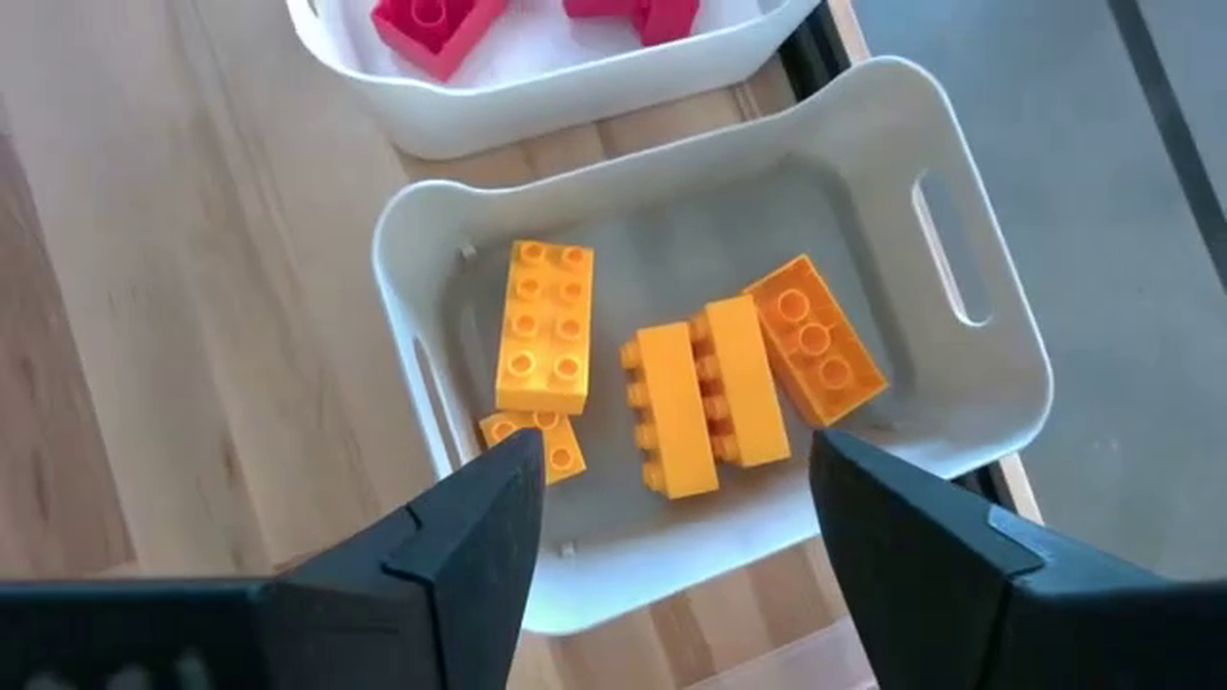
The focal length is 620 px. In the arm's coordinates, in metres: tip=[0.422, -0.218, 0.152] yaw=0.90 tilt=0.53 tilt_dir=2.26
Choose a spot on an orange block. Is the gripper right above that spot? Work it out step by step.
Orange block: at (560, 462)
Spot straight below the gripper: (603, 447)
Offset right in the picture ~ -0.018 m
Offset up in the picture ~ -0.006 m
Picture right, in the arm's axes = (cos(yaw), sin(yaw)) = (cos(0.90), sin(0.90)) = (0.622, 0.783)
Picture up, in the arm's axes = (-sin(yaw), cos(yaw)) = (-0.783, 0.622)
Move = offset right * picture right + offset up * picture up = -0.018 * (0.622, 0.783) + (-0.006) * (-0.783, 0.622) = (-0.006, -0.018) m
Goal = tip + move = (0.422, -0.218) + (-0.006, -0.018) = (0.416, -0.236) m
Length of the move = sqrt((-0.006)**2 + (-0.018)**2) = 0.019 m
Lined up (within 0.02 m)? 0.019 < 0.02, so yes
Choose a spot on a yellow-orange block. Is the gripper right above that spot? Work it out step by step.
Yellow-orange block: at (833, 380)
Spot straight below the gripper: (603, 447)
Offset right in the picture ~ 0.092 m
Offset up in the picture ~ 0.029 m
Picture right, in the arm's axes = (cos(yaw), sin(yaw)) = (cos(0.90), sin(0.90)) = (0.622, 0.783)
Picture up, in the arm's axes = (-sin(yaw), cos(yaw)) = (-0.783, 0.622)
Move = offset right * picture right + offset up * picture up = 0.092 * (0.622, 0.783) + 0.029 * (-0.783, 0.622) = (0.035, 0.090) m
Goal = tip + move = (0.422, -0.218) + (0.035, 0.090) = (0.457, -0.128) m
Length of the move = sqrt(0.035**2 + 0.090**2) = 0.097 m
Lined up (within 0.02 m)? 0.097 >= 0.02, so no
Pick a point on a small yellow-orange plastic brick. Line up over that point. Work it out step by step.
Small yellow-orange plastic brick: at (658, 361)
Spot straight below the gripper: (603, 447)
Offset right in the picture ~ 0.017 m
Offset up in the picture ~ 0.033 m
Picture right, in the arm's axes = (cos(yaw), sin(yaw)) = (cos(0.90), sin(0.90)) = (0.622, 0.783)
Picture up, in the arm's axes = (-sin(yaw), cos(yaw)) = (-0.783, 0.622)
Move = offset right * picture right + offset up * picture up = 0.017 * (0.622, 0.783) + 0.033 * (-0.783, 0.622) = (-0.015, 0.034) m
Goal = tip + move = (0.422, -0.218) + (-0.015, 0.034) = (0.407, -0.184) m
Length of the move = sqrt((-0.015)**2 + 0.034**2) = 0.037 m
Lined up already (within 0.02 m)? 0.037 >= 0.02, so no
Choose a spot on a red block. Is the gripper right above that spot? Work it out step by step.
Red block: at (432, 29)
Spot straight below the gripper: (603, 447)
Offset right in the picture ~ -0.074 m
Offset up in the picture ~ 0.165 m
Picture right, in the arm's axes = (cos(yaw), sin(yaw)) = (cos(0.90), sin(0.90)) = (0.622, 0.783)
Picture up, in the arm's axes = (-sin(yaw), cos(yaw)) = (-0.783, 0.622)
Move = offset right * picture right + offset up * picture up = -0.074 * (0.622, 0.783) + 0.165 * (-0.783, 0.622) = (-0.175, 0.045) m
Goal = tip + move = (0.422, -0.218) + (-0.175, 0.045) = (0.247, -0.173) m
Length of the move = sqrt((-0.175)**2 + 0.045**2) = 0.181 m
Lined up (within 0.02 m)? 0.181 >= 0.02, so no
